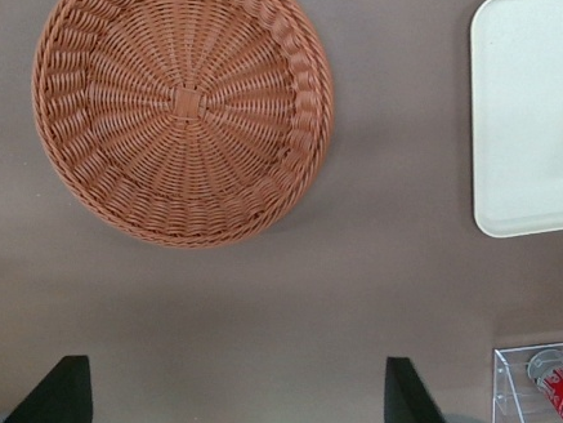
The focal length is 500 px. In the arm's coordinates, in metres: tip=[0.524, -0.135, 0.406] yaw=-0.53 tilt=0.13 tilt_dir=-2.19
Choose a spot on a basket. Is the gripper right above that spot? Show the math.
Basket: pixel (182, 87)
Spot straight below the gripper: (270, 146)
Gap right in the image ≈ -0.089 m
Gap up in the image ≈ 0.064 m
Image right, in the arm's axes = (cos(yaw), sin(yaw)) = (cos(-0.53), sin(-0.53)) = (0.863, -0.506)
Image up, in the arm's axes = (-sin(yaw), cos(yaw)) = (0.506, 0.863)
Move = gap right × image right + gap up × image up = -0.089 × (0.863, -0.506) + 0.064 × (0.506, 0.863) = (-0.044, 0.100) m
Target = tip + move = (0.524, -0.135) + (-0.044, 0.100) = (0.480, -0.035) m
Distance to move = √((-0.044)² + 0.100²) = 0.109 m
Lined up (within 0.02 m)? 0.109 ≥ 0.02, so no
